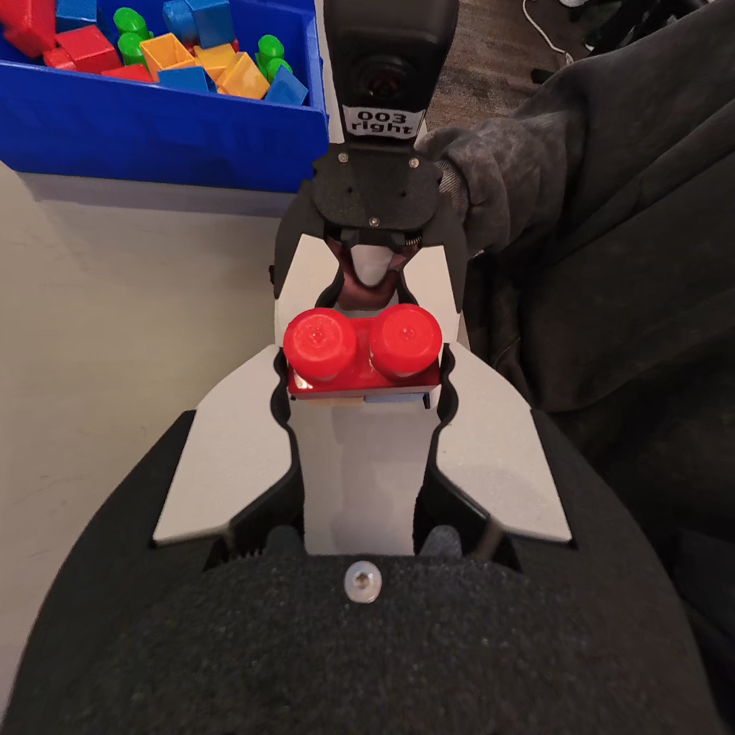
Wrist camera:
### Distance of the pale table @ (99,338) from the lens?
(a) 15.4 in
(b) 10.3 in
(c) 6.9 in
(b) 10.3 in

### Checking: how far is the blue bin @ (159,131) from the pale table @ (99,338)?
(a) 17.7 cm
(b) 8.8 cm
(a) 17.7 cm

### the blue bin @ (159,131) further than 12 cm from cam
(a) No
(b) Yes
(b) Yes

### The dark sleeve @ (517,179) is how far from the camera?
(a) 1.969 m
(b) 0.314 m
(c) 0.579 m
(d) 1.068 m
(b) 0.314 m

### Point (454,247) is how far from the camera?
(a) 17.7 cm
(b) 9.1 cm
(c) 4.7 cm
(a) 17.7 cm

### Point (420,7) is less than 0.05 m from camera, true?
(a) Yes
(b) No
(b) No

